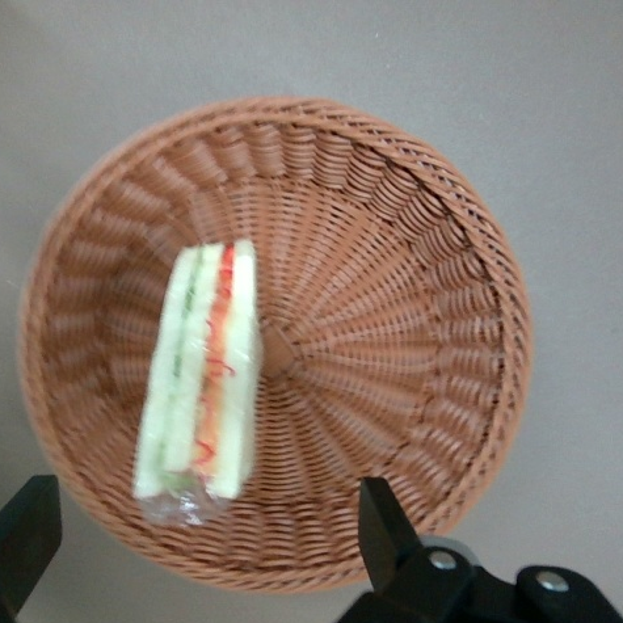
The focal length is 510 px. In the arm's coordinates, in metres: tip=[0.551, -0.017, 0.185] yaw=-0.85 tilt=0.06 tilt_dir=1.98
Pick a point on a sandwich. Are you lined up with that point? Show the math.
Sandwich: at (200, 382)
Spot straight below the gripper: (234, 402)
Offset right in the picture: about -0.018 m
Offset up in the picture: about 0.008 m
Picture right, in the arm's axes = (cos(yaw), sin(yaw)) = (cos(-0.85), sin(-0.85)) = (0.660, -0.751)
Picture up, in the arm's axes = (-sin(yaw), cos(yaw)) = (0.751, 0.660)
Move = offset right * picture right + offset up * picture up = -0.018 * (0.660, -0.751) + 0.008 * (0.751, 0.660) = (-0.006, 0.019) m
New position = tip + move = (0.551, -0.017) + (-0.006, 0.019) = (0.545, 0.002) m
Distance to move = sqrt((-0.006)^2 + 0.019^2) = 0.01992 m
Lined up (within 0.02 m)? 0.01992 < 0.02, so yes
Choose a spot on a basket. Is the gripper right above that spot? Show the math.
Basket: at (419, 395)
Spot straight below the gripper: (234, 402)
Offset right in the picture: about 0.113 m
Offset up in the picture: about -0.022 m
Picture right, in the arm's axes = (cos(yaw), sin(yaw)) = (cos(-0.85), sin(-0.85)) = (0.660, -0.751)
Picture up, in the arm's axes = (-sin(yaw), cos(yaw)) = (0.751, 0.660)
Move = offset right * picture right + offset up * picture up = 0.113 * (0.660, -0.751) + (-0.022) * (0.751, 0.660) = (0.058, -0.099) m
New position = tip + move = (0.551, -0.017) + (0.058, -0.099) = (0.609, -0.116) m
Distance to move = sqrt(0.058^2 + (-0.099)^2) = 0.115 m
Lined up (within 0.02 m)? 0.115 >= 0.02, so no
